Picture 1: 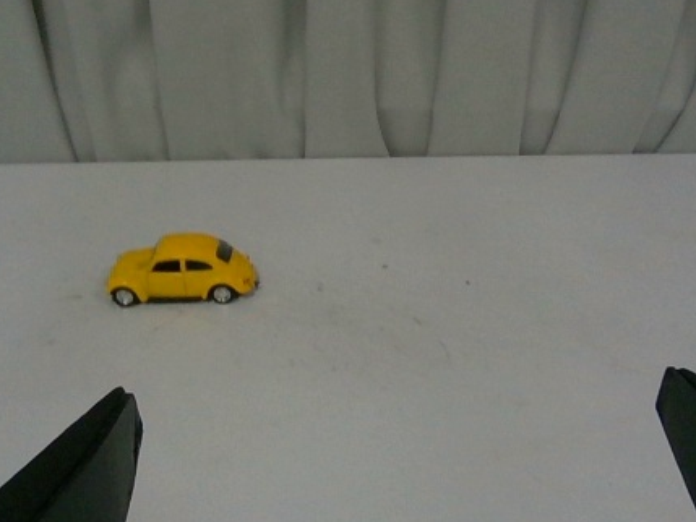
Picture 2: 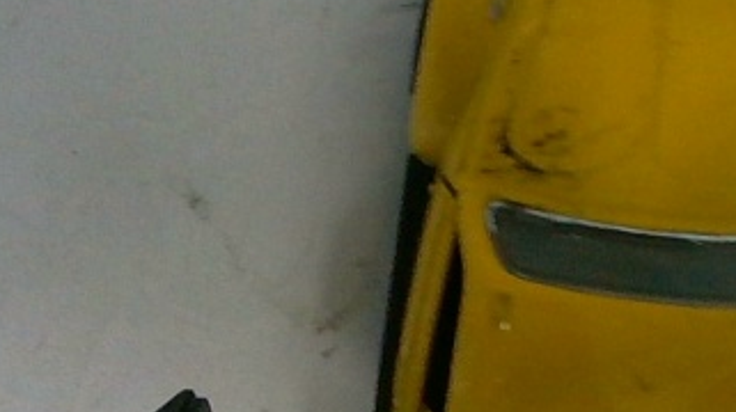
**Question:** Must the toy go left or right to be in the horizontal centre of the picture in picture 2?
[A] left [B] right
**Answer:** [A] left

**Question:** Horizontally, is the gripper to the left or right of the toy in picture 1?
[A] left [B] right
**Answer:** [B] right

